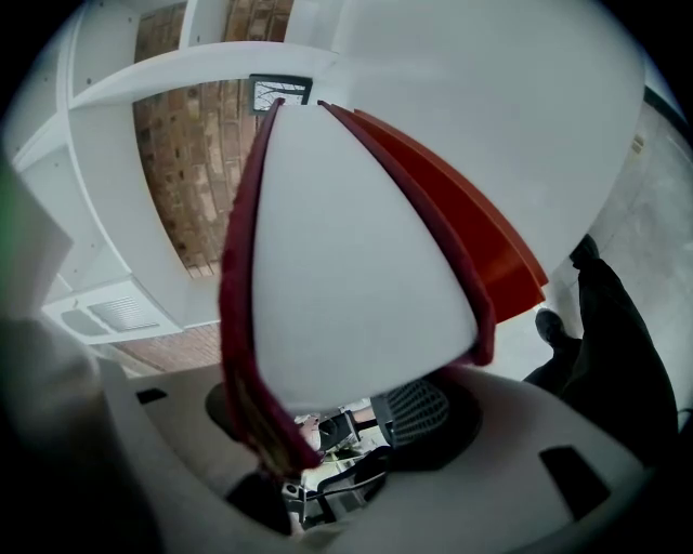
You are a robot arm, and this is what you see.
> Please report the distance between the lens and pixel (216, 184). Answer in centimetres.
about 42.9cm
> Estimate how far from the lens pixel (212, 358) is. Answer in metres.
about 1.343m
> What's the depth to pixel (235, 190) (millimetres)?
about 480mm
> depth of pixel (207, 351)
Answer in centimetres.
about 118.9cm
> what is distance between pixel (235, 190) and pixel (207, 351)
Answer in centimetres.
about 154.6cm
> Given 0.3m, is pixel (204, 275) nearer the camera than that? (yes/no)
no
